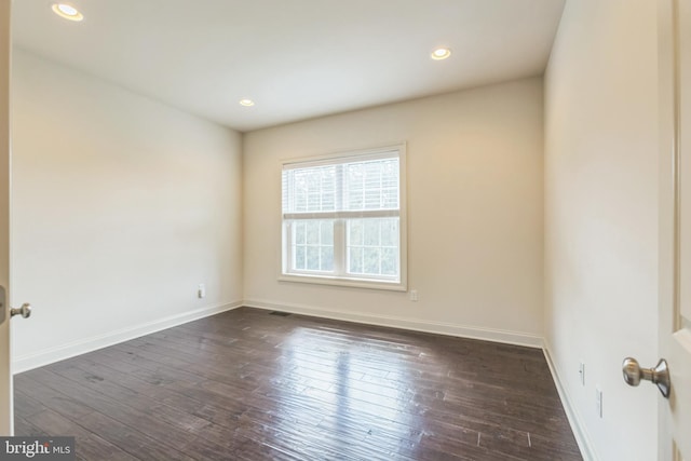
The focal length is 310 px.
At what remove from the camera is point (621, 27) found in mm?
1210

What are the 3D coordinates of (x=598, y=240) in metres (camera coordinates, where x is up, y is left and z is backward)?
(-0.05, -1.21, -1.50)

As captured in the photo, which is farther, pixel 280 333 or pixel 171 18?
pixel 280 333

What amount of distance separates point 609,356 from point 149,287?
409cm

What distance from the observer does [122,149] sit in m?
3.37

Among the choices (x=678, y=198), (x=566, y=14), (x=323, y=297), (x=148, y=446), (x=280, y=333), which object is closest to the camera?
(x=678, y=198)

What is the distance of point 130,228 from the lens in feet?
11.3

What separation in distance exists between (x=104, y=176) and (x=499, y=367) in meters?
4.20

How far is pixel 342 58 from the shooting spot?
282 cm

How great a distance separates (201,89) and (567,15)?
3.31 metres

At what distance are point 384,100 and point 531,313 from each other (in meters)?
2.82

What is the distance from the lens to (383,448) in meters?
1.72

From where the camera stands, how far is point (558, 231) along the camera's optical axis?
8.00ft

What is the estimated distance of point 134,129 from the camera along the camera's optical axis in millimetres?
3477

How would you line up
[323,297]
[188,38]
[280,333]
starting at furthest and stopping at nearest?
[323,297]
[280,333]
[188,38]

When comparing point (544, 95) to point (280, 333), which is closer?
point (544, 95)

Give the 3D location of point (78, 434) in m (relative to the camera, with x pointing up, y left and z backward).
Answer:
(-1.19, 1.56, -1.83)

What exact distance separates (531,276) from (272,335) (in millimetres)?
2821

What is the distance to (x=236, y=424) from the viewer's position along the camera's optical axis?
192 cm

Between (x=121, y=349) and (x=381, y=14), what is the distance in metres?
3.80

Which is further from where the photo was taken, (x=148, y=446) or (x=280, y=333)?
(x=280, y=333)

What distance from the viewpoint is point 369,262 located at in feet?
13.3

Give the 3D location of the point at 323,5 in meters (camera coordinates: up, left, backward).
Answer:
(1.54, 0.15, -2.15)
